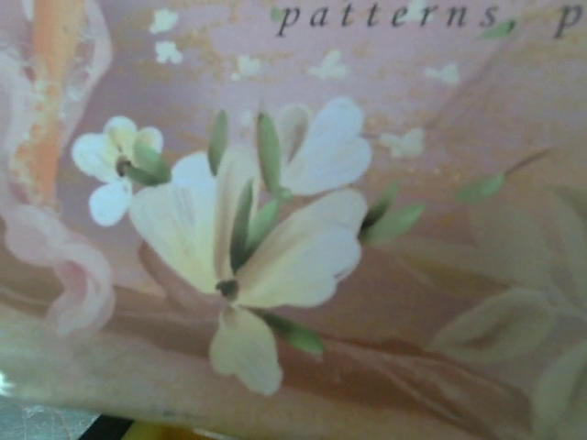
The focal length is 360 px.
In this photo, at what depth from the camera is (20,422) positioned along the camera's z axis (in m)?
0.134

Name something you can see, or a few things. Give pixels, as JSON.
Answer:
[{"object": "pink box", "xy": [302, 228]}]

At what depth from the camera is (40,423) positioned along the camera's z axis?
13.3 cm
